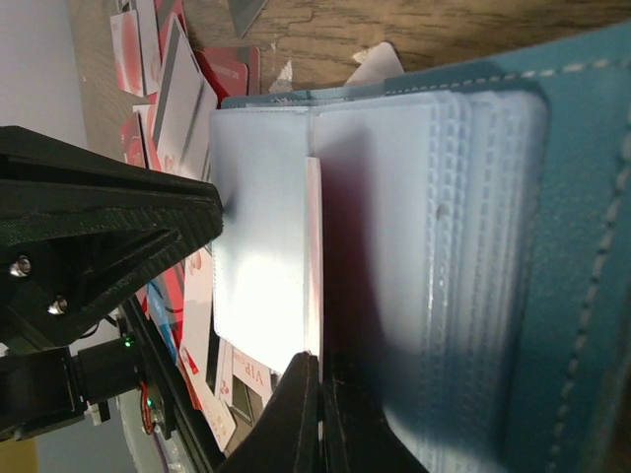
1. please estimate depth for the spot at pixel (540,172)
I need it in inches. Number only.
2.4
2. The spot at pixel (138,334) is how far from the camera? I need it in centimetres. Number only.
43.6
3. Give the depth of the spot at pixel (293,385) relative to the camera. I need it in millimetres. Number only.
74
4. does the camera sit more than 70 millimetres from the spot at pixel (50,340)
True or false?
true
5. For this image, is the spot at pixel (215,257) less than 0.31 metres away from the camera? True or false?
true
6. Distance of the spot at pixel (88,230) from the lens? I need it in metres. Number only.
0.121
